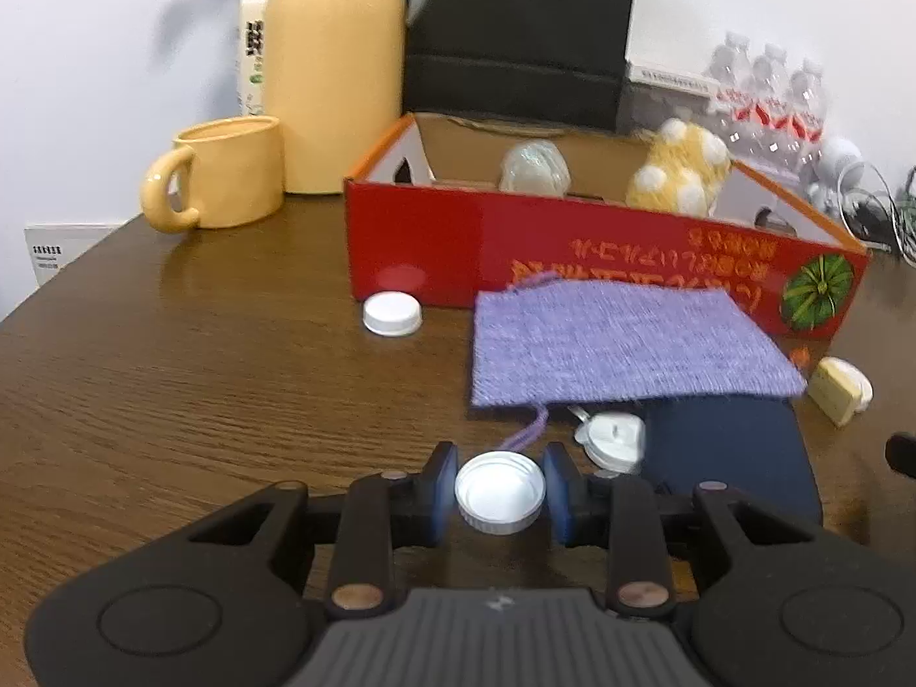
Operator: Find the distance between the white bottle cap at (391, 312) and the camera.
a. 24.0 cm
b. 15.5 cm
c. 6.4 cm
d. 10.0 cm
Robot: a
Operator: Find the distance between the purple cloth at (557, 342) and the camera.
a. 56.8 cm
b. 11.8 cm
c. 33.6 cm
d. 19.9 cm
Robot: d
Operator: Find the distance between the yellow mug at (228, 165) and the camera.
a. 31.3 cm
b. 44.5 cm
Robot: a
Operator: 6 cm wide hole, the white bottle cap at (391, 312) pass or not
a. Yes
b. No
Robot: a
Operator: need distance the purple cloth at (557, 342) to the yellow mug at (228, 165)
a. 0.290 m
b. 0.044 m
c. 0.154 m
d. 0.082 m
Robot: a
